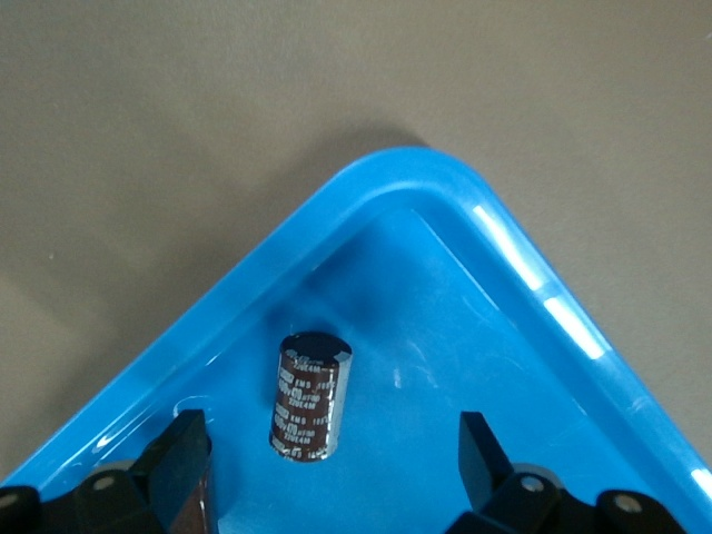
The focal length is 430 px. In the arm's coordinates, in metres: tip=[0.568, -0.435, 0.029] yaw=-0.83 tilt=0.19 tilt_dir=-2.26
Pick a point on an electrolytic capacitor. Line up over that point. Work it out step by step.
Electrolytic capacitor: pixel (308, 396)
Where the gripper would land: (332, 424)
Offset right in the image: about -0.008 m
Offset up in the image: about 0.013 m
Image right, in the arm's axes = (cos(yaw), sin(yaw)) = (cos(-0.83), sin(-0.83)) = (0.675, -0.738)
Image up, in the arm's axes = (-sin(yaw), cos(yaw)) = (0.738, 0.675)
Move = offset right * image right + offset up * image up = -0.008 * (0.675, -0.738) + 0.013 * (0.738, 0.675) = (0.004, 0.015) m
Goal = tip + move = (0.568, -0.435) + (0.004, 0.015) = (0.572, -0.420) m
Distance to move = sqrt(0.004^2 + 0.015^2) = 0.016 m
Lined up before the move (within 0.02 m)? 0.016 < 0.02, so yes
